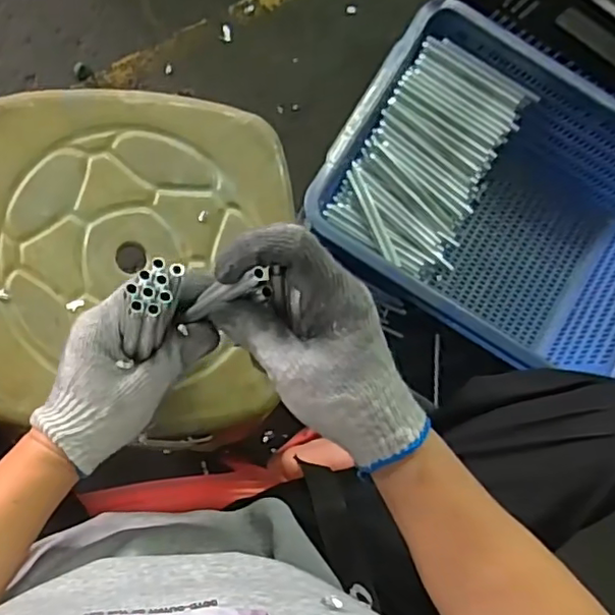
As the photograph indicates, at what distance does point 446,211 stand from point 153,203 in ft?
1.660

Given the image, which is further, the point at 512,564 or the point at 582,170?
the point at 582,170

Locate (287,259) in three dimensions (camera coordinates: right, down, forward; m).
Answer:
(-0.013, -0.021, 0.308)

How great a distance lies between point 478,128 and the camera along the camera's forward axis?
902 millimetres

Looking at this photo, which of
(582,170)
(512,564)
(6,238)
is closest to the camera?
(512,564)

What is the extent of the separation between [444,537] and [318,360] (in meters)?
0.123

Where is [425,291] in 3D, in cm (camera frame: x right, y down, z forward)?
(13.0, -1.1, 79.5)

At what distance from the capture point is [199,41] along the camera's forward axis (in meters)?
0.981

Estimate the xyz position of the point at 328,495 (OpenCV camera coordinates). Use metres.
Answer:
(0.014, 0.156, 0.497)

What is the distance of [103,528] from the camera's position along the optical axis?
397mm

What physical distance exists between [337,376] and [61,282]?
0.227 m

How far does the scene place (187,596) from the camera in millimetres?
265

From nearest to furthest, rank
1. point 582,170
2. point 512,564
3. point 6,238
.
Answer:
point 512,564
point 6,238
point 582,170

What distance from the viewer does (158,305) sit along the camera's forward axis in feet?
0.999

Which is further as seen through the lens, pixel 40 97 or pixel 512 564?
pixel 40 97

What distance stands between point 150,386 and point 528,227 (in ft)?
2.509

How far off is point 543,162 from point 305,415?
28.96 inches

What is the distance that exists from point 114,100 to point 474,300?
2.217 feet

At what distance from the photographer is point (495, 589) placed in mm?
341

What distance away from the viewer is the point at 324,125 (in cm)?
101.7

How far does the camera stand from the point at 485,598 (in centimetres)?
34.3

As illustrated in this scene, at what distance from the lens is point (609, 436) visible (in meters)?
0.503
